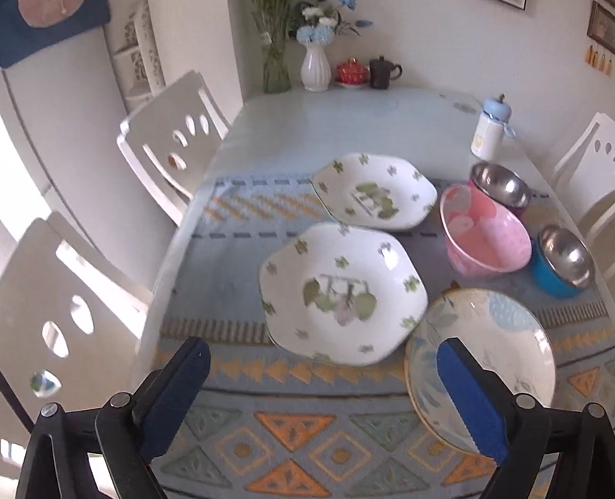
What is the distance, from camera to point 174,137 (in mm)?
550

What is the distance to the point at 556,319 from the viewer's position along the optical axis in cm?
29.6

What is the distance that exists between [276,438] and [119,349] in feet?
0.945

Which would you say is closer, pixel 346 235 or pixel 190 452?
pixel 190 452

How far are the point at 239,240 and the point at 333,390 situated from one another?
25.2 cm

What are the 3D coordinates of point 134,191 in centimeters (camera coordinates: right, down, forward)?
(-74.5, -25.1, 106.2)

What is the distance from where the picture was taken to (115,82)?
0.804m

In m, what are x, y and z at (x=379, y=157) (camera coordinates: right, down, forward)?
(0.128, -0.166, 0.491)

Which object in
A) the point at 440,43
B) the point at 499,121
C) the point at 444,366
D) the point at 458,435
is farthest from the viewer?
the point at 440,43

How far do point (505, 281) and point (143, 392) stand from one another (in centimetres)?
43.9

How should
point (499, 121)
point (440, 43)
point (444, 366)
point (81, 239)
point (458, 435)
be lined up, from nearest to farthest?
point (444, 366) < point (458, 435) < point (81, 239) < point (499, 121) < point (440, 43)

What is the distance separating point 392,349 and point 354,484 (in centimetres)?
14.9

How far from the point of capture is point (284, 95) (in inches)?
31.99

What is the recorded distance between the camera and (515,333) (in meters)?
0.285

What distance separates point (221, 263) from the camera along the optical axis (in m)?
0.398

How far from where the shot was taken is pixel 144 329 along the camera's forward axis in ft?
1.097

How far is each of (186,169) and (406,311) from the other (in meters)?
0.527

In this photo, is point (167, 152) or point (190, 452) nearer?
point (190, 452)

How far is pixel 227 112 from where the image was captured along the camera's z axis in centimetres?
81.1

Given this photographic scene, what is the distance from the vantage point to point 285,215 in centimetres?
45.2

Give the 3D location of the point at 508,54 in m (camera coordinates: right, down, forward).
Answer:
(0.721, -0.731, 0.683)

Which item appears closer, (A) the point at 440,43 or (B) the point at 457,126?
(B) the point at 457,126

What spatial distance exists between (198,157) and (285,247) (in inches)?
15.84
